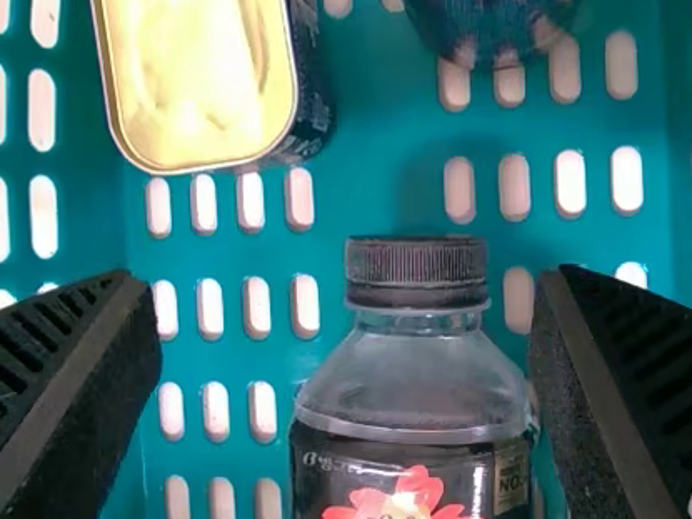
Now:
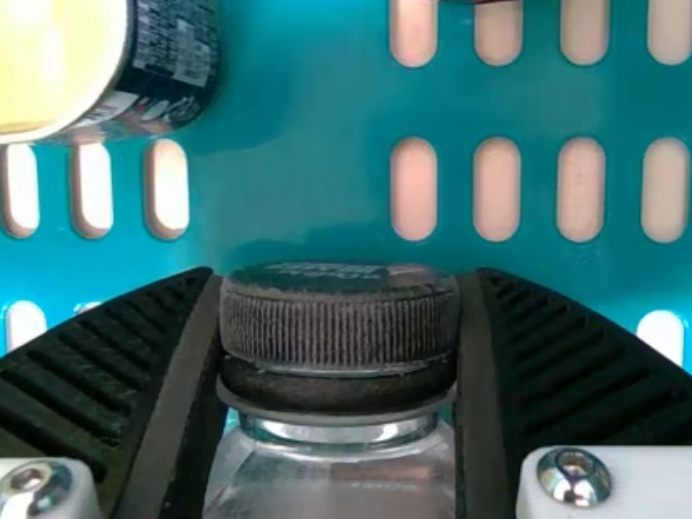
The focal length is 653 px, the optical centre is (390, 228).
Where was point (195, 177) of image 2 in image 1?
[318, 190]
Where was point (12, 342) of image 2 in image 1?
[200, 305]
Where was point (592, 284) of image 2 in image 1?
[582, 246]
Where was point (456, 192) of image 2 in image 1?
[487, 190]
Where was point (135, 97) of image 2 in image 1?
[295, 138]
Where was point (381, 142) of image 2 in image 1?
[436, 161]
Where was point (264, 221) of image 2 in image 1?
[363, 216]
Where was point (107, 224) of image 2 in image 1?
[261, 224]
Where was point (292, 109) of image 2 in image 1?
[379, 143]
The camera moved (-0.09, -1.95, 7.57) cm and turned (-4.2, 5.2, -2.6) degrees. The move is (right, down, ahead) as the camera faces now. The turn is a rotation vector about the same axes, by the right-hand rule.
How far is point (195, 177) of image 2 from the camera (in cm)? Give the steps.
In image 1: (318, 190)
Lens distortion: small
With the camera's turn undone = (318, 190) rotated by (4.2, -5.2, 2.6) degrees = (259, 136)
Shift in x = 259 - 195 = 64 px
Pixels from centre = 259 - 390 = -131 px
Depth = (focal length · move right - pixels from centre · move ahead) / shift = (653 · (-0.09) - (-131) · 7.57) / 64 = (-58.77 - (-991.67)) / 64 = 932.9 / 64 = 14.6 cm
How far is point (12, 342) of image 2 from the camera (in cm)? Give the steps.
In image 1: (200, 305)
Lens distortion: small
With the camera's turn undone = (200, 305) rotated by (4.2, -5.2, 2.6) degrees = (133, 248)
Shift in x = 133 - 12 = 121 px
Pixels from centre = 133 - 390 = -257 px
Depth = (focal length · move right - pixels from centre · move ahead) / shift = (653 · (-0.09) - (-257) · 7.57) / 121 = (-58.77 - (-1945.49)) / 121 = 1886.72 / 121 = 15.6 cm
